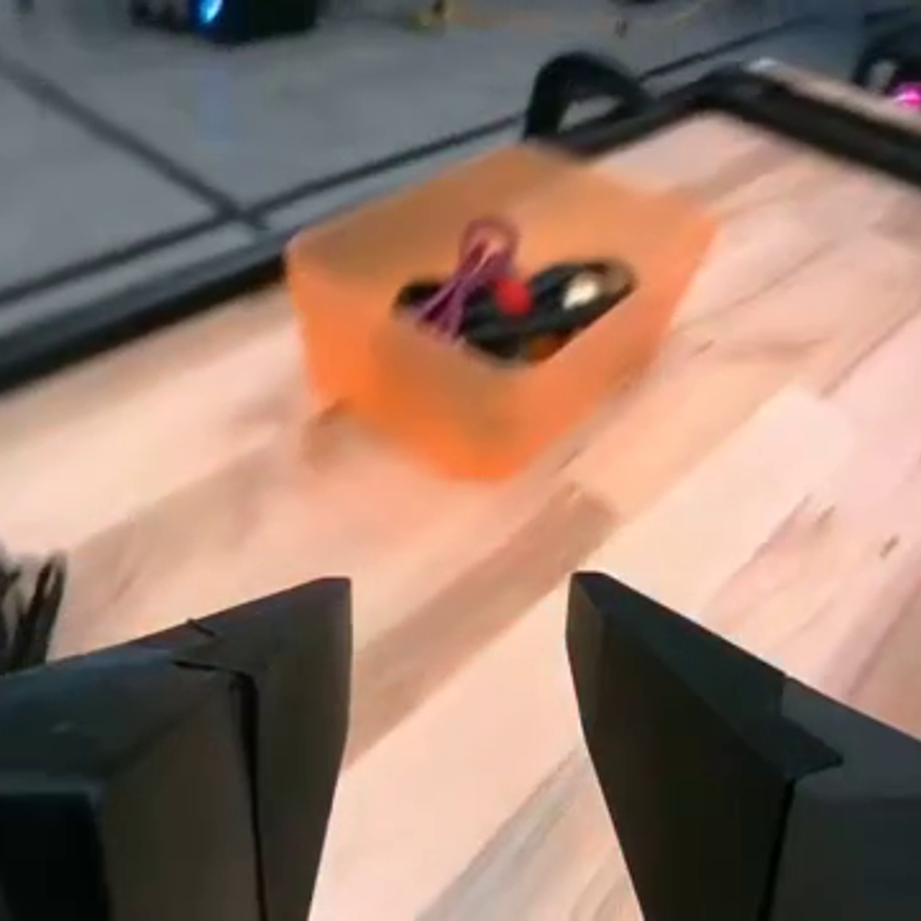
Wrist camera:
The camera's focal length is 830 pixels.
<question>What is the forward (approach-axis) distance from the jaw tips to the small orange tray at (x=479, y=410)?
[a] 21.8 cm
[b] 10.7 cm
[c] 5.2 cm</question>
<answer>a</answer>
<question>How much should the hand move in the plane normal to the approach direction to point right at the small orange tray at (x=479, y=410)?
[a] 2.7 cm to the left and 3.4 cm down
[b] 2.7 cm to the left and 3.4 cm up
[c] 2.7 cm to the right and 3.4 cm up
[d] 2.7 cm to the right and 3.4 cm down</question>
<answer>d</answer>
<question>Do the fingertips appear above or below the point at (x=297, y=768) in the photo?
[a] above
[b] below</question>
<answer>a</answer>
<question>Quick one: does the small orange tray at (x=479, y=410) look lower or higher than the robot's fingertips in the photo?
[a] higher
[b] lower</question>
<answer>a</answer>
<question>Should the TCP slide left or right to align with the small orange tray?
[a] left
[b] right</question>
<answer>b</answer>
